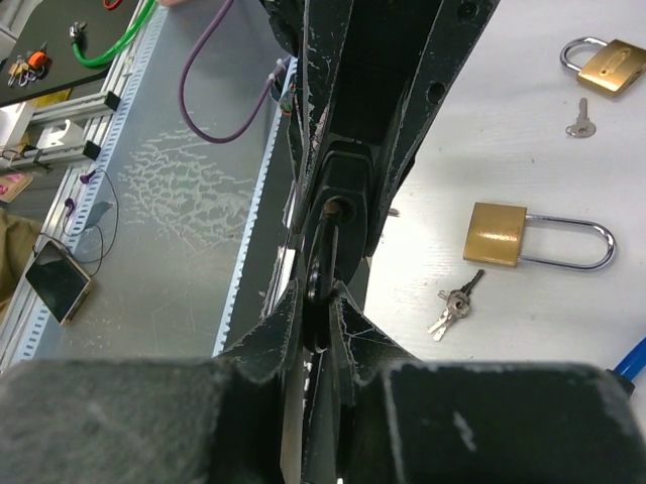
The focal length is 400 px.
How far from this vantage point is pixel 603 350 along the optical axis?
301 millimetres

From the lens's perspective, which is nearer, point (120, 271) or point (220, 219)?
point (220, 219)

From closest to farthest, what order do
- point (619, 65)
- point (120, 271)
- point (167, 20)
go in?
point (619, 65) → point (120, 271) → point (167, 20)

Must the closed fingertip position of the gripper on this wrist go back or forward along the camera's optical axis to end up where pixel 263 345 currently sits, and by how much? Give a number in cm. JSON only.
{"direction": "back", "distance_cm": 6.4}

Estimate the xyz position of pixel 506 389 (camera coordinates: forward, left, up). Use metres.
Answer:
(0.033, -0.016, -0.013)

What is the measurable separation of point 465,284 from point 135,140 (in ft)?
1.933

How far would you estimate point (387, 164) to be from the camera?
0.588 feet

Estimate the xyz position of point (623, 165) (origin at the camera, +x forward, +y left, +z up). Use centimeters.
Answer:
(34.0, -26.2, 6.8)

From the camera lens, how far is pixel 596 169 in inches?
13.71

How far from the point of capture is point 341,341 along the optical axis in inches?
3.45

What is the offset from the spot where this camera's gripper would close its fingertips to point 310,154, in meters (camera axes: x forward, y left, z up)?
(0.028, 0.004, 0.057)

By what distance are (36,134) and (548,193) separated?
967 millimetres

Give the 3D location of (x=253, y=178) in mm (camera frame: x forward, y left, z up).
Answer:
(519, 91, 85)

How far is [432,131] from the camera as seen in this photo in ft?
1.426

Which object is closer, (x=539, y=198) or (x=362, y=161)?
(x=362, y=161)

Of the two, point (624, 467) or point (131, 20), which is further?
point (131, 20)

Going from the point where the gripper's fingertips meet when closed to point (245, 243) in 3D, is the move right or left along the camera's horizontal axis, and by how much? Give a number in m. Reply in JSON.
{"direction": "left", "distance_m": 0.093}

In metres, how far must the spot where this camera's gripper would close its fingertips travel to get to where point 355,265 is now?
0.031

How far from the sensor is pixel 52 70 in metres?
0.962

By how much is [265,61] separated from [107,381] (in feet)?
2.093

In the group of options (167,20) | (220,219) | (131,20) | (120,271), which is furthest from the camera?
(131,20)

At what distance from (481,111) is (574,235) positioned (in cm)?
16.3

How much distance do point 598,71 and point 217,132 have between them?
469mm

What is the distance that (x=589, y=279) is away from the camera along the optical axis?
321mm

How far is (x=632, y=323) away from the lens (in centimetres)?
29.9

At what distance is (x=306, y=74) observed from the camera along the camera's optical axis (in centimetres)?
17.2

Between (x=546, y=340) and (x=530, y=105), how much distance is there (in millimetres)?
234
